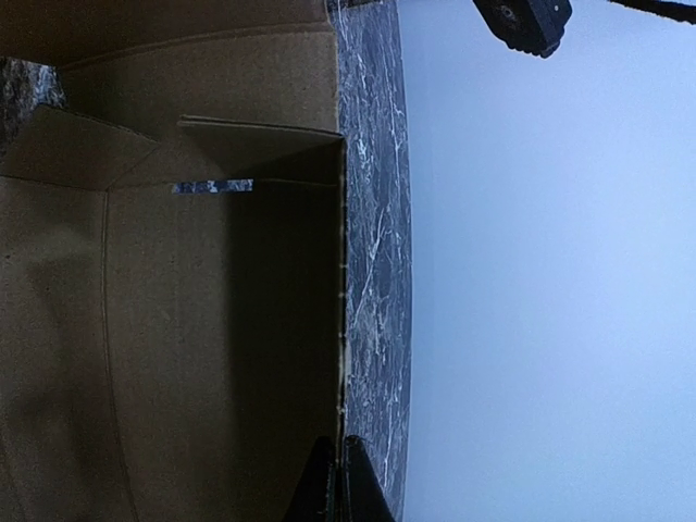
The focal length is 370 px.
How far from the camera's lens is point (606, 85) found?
501 millimetres

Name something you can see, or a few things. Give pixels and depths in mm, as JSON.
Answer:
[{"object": "upright wall", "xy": [163, 325], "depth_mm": 131}]

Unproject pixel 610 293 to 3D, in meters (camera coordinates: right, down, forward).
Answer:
(0.470, 0.054, 0.522)

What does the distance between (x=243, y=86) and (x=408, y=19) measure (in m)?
0.709

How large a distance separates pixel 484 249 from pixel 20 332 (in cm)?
62.9

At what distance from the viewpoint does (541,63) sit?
54.6 cm

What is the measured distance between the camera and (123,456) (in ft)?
0.439

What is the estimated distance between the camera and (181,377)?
0.431 feet

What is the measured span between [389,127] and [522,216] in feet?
0.905

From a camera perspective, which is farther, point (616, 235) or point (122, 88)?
point (616, 235)

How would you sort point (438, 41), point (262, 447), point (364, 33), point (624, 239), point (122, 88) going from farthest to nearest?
1. point (438, 41)
2. point (624, 239)
3. point (364, 33)
4. point (262, 447)
5. point (122, 88)

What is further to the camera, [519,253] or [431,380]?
[431,380]

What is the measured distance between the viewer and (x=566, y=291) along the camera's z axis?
0.554 m

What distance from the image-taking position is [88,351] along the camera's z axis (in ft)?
0.416

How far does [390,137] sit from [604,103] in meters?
0.414

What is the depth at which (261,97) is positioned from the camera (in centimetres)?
10.5

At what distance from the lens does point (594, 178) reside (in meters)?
0.526

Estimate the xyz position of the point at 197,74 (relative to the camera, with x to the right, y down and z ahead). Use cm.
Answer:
(-4.5, -6.0, 10.2)
